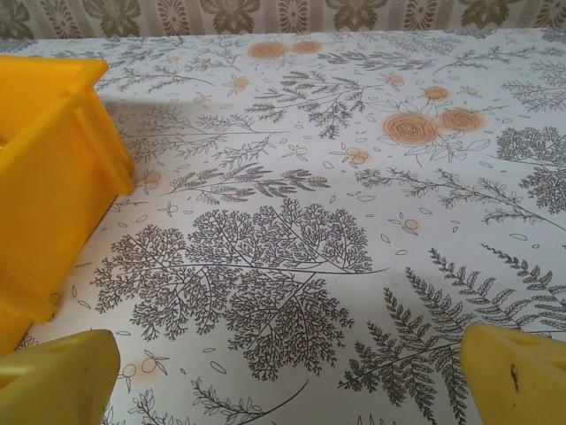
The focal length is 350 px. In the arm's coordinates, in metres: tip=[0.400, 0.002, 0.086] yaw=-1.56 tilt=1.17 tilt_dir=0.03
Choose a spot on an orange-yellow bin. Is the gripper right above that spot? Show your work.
Orange-yellow bin: at (44, 177)
Going straight down, the gripper lands at: (299, 407)
Gap right in the image ≈ -0.115 m
Gap up in the image ≈ 0.085 m
Image right, in the arm's axes = (cos(yaw), sin(yaw)) = (cos(-1.56), sin(-1.56)) = (0.011, -1.000)
Image up, in the arm's axes = (-sin(yaw), cos(yaw)) = (1.000, 0.011)
Move = gap right × image right + gap up × image up = -0.115 × (0.011, -1.000) + 0.085 × (1.000, 0.011) = (0.084, 0.116) m
Goal = tip + move = (0.400, 0.002) + (0.084, 0.116) = (0.484, 0.118) m
Distance to move = √(0.084² + 0.116²) = 0.143 m
Lined up (within 0.02 m)? 0.143 ≥ 0.02, so no
